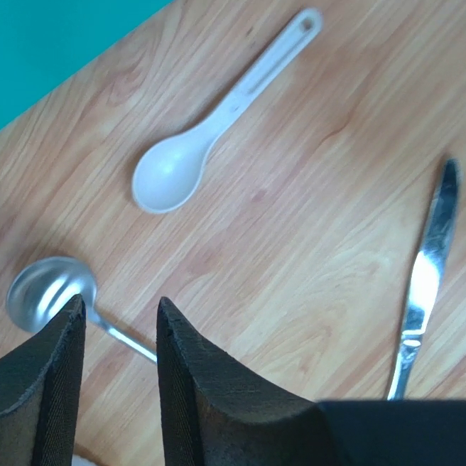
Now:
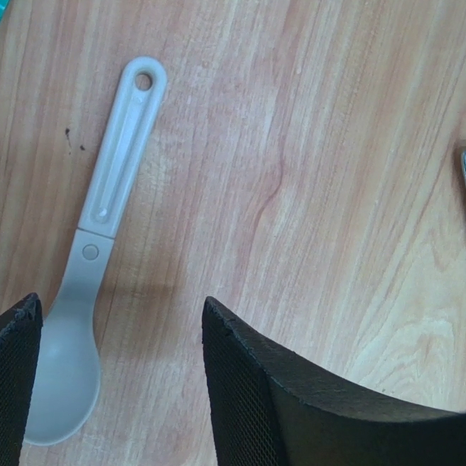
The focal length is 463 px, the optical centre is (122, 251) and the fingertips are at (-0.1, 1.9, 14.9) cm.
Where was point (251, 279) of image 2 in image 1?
[302, 174]
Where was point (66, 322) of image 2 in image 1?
[196, 141]
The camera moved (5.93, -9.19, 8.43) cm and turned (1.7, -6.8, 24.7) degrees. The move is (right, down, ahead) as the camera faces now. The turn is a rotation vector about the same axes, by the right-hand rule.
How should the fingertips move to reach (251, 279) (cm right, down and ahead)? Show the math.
Same point in image 1: (302, 174)
Lens distortion: small
Corrected for the turn = (302, 174) rotated by (-1.7, 6.8, -24.7) degrees = (316, 101)
Parallax in y = 101 - 279 = -178 px
Pixels from centre = 101 - 251 = -150 px
Depth = (focal length * move down - pixels from centre * move ahead) / parallax = (463 * (-9.19) - (-150) * 8.43) / (-178) = (-4254.97 - (-1264.5)) / (-178) = -2990.47 / (-178) = 16.8 cm
Right of the camera = (x - centre x) * depth / focal length = (251 - 122) * 16.8 / 463 = 4.7 cm
Down from the camera = (y - centre y) * depth / focal length = (279 - 251) * 16.8 / 463 = 1.0 cm
Offset = (right, down, depth) - fingertips = (4.7, 1.0, 16.8) - (-0.1, 1.9, 14.9) = (4.8, -0.9, 1.9) cm
If I closed now, would that point be between the fingertips? no
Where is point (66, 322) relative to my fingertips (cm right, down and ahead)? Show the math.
Same point in image 1: (196, 141)
Lens distortion: small
Corrected for the turn = (196, 141) rotated by (-1.7, 6.8, -24.7) degrees = (200, 120)
Parallax in y = 120 - 322 = -202 px
Pixels from centre = 120 - 251 = -131 px
Depth = (focal length * move down - pixels from centre * move ahead) / parallax = (463 * (-9.19) - (-131) * 8.43) / (-202) = (-4254.97 - (-1104.33)) / (-202) = -3150.64 / (-202) = 15.6 cm
Right of the camera = (x - centre x) * depth / focal length = (66 - 122) * 15.6 / 463 = -1.9 cm
Down from the camera = (y - centre y) * depth / focal length = (322 - 251) * 15.6 / 463 = 2.4 cm
Offset = (right, down, depth) - fingertips = (-1.9, 2.4, 15.6) - (-0.1, 1.9, 14.9) = (-1.8, 0.5, 0.7) cm
If I closed now, would that point be between the fingertips? yes
